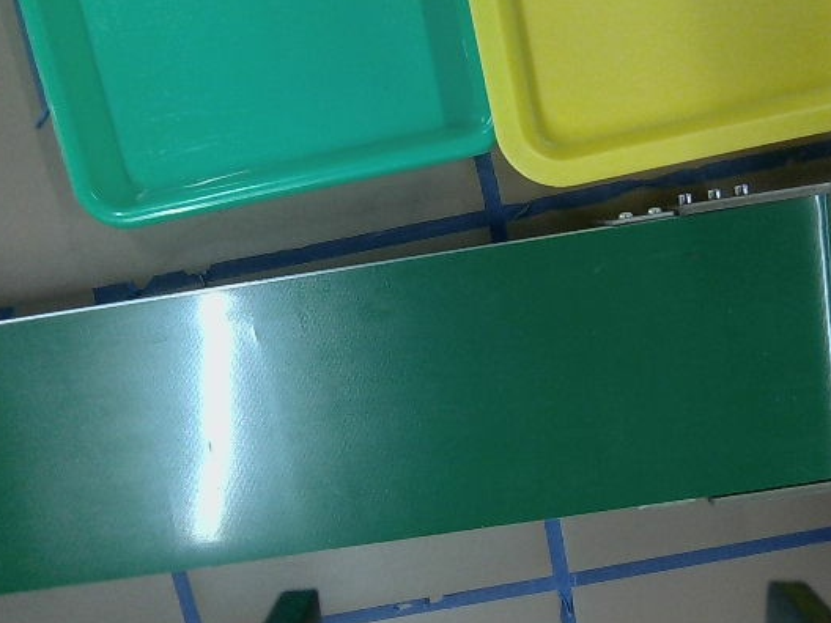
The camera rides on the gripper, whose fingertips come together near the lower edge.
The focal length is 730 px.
you're the gripper. is the green tray at 210,85 less than 30 inches from your fingertips? Yes or no?

yes

Work out how far left or right the yellow tray at 627,66 is from the claw.

For the fingers to line up with the yellow tray at 627,66, the hand should shift 2.7 inches right.

After going 22 inches forward, am I still short of the yellow tray at 627,66? Yes or no?

no

